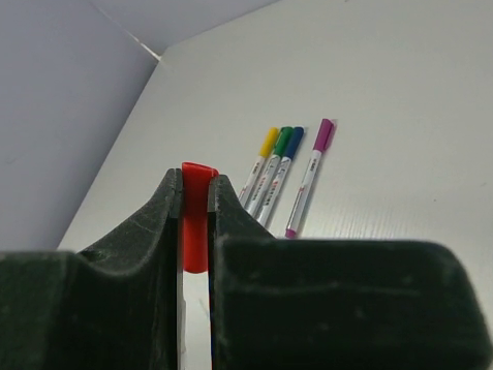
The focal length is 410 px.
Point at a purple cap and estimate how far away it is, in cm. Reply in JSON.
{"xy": [321, 141], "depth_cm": 44.5}
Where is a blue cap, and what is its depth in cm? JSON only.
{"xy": [297, 135], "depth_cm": 47.8}
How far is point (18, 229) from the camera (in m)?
0.75
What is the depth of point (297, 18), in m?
0.64
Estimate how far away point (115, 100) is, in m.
0.92
